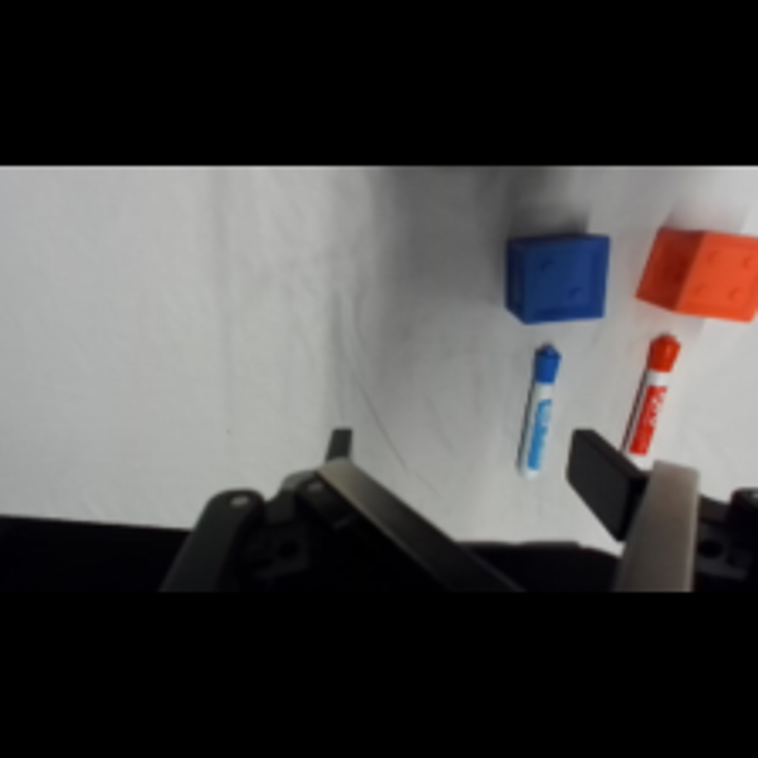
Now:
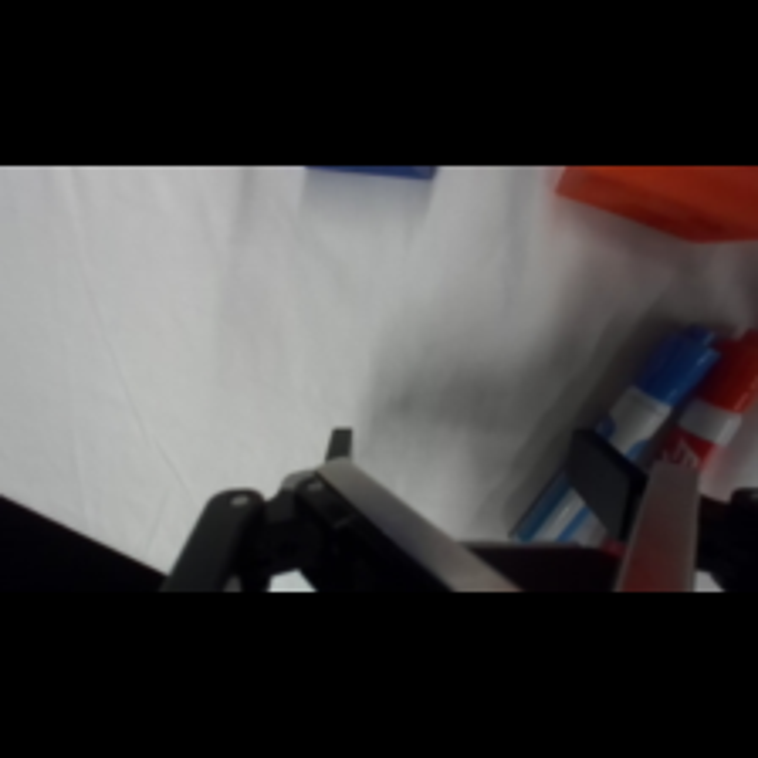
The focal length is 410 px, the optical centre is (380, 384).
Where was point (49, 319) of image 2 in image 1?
[335, 418]
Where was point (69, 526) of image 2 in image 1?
hidden
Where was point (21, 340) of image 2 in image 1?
[314, 435]
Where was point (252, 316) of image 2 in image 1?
[472, 386]
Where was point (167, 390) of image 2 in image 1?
[419, 438]
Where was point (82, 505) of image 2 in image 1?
hidden
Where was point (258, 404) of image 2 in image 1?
[478, 430]
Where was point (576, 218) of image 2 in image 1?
[637, 308]
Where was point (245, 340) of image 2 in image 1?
[469, 399]
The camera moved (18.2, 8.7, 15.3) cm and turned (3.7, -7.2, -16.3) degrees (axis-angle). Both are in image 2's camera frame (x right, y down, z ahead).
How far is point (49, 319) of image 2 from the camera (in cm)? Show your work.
Same point in image 1: (335, 418)
Lens distortion: small
Corrected for the turn = (335, 418) rotated by (-3.7, 7.2, 16.3) degrees = (374, 437)
Disparity in x = 374 - 49 = 325 px
Pixels from centre = 374 - 380 = -6 px
Depth = (focal length · move right - pixels from centre · move ahead) / disparity = (410 · 18.2 - (-6) · 15.3) / 325 = (7462 - (-91.8)) / 325 = 7553.8 / 325 = 23.2 cm
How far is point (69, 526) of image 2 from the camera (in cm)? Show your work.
Same point in image 1: hidden, so can't triangulate
Depth ≈ 27.7 cm
